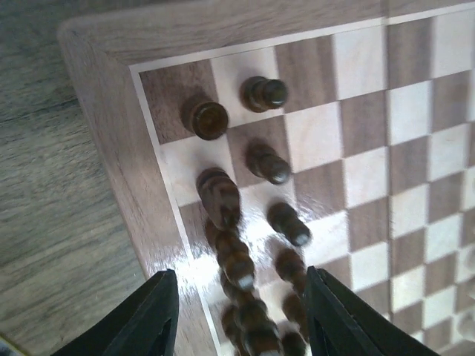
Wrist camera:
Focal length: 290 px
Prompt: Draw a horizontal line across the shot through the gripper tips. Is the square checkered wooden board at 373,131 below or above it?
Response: above

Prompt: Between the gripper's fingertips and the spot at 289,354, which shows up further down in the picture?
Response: the spot at 289,354

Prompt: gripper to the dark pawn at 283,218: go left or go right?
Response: right

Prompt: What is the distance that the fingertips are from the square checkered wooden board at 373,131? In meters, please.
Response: 0.112

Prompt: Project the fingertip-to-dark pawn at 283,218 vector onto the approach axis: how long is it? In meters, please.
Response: 0.051

